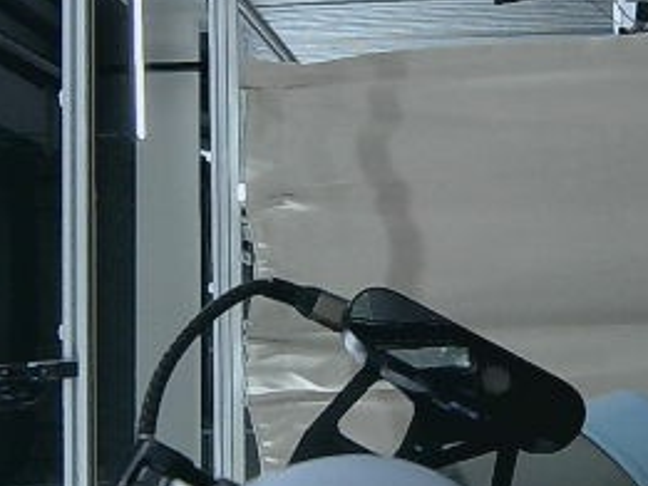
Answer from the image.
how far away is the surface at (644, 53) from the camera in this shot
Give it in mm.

About 1931 mm

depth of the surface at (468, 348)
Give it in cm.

About 38 cm

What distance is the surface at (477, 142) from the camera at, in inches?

About 78 in

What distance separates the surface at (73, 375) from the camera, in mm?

About 1426 mm

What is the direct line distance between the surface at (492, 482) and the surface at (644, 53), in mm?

About 1663 mm

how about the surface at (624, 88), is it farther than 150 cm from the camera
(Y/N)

Y

